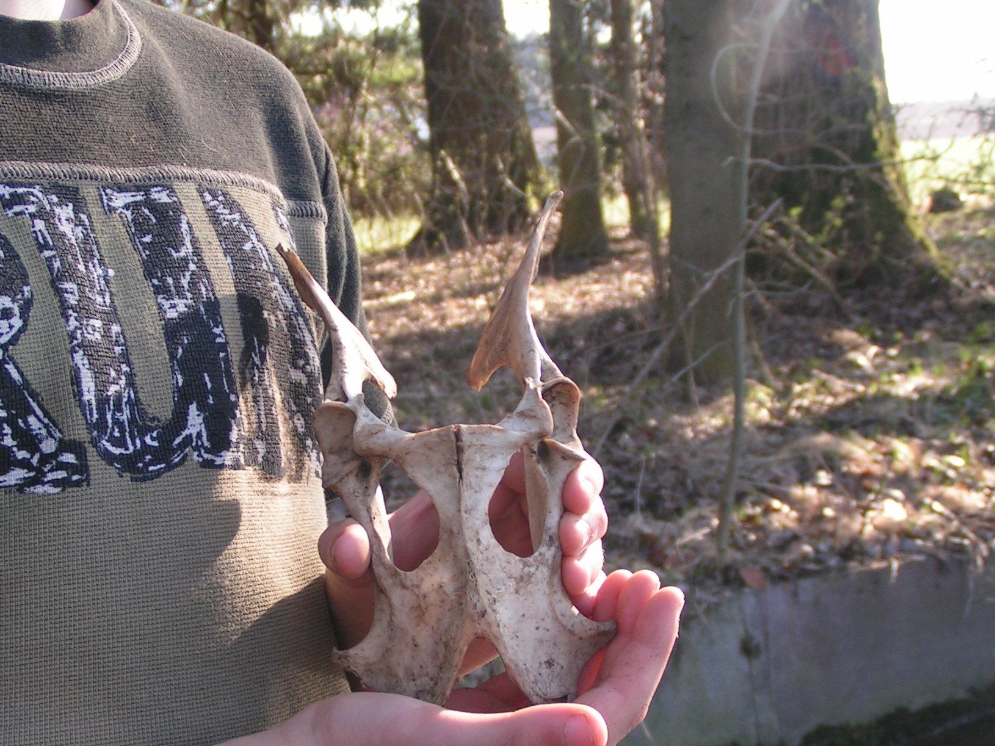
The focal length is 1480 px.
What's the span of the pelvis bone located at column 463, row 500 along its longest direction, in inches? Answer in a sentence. Tip to tip, the pelvis bone located at column 463, row 500 measures about 7.1 inches.
